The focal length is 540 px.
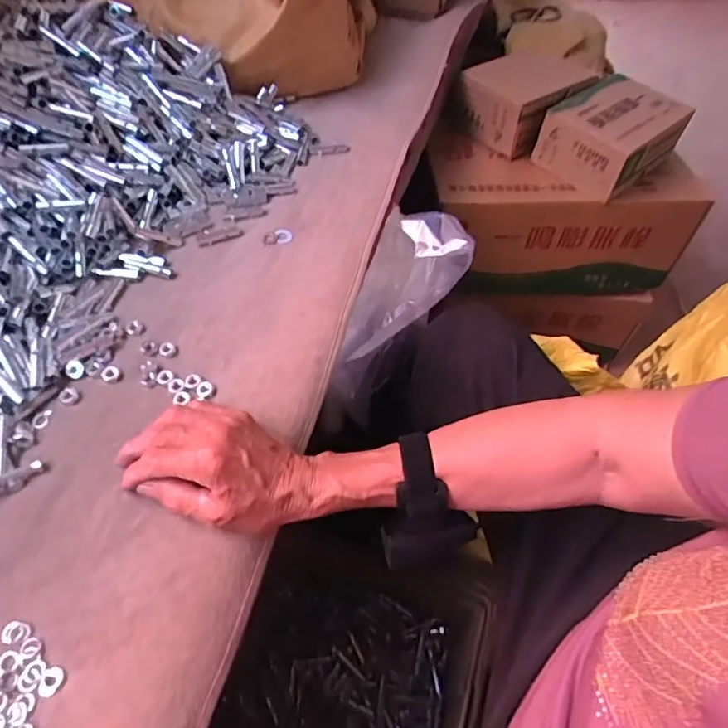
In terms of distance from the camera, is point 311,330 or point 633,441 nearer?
point 633,441

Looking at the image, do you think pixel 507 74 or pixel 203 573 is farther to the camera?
pixel 507 74

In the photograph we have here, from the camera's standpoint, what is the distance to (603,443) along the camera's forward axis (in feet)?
1.128

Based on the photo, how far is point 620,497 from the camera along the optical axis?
358 millimetres

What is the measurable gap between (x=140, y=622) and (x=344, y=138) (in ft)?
1.724

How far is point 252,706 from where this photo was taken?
623 mm

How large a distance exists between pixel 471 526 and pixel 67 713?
0.285 m

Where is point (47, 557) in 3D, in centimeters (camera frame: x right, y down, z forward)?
(-21.1, 12.9, 36.0)

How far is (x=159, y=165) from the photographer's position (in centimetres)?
54.5

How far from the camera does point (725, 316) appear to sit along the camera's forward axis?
24.46 inches

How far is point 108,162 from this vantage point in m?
0.532

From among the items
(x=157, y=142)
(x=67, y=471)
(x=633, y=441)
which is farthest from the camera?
(x=157, y=142)

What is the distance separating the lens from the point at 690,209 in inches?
28.68

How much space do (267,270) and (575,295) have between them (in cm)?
53.4

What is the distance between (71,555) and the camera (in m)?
0.363

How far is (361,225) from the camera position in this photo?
56.0 cm

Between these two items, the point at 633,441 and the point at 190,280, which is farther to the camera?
the point at 190,280

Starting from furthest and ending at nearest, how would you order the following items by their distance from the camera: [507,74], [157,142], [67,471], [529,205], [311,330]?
[507,74], [529,205], [157,142], [311,330], [67,471]

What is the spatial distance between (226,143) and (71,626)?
0.470m

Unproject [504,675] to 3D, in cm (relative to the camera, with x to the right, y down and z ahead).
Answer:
(10.3, 22.9, 39.7)

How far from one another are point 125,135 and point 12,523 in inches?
15.05

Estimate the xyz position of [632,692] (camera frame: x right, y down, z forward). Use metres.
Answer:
(0.141, 0.172, 0.282)

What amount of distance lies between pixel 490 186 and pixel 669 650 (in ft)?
1.992
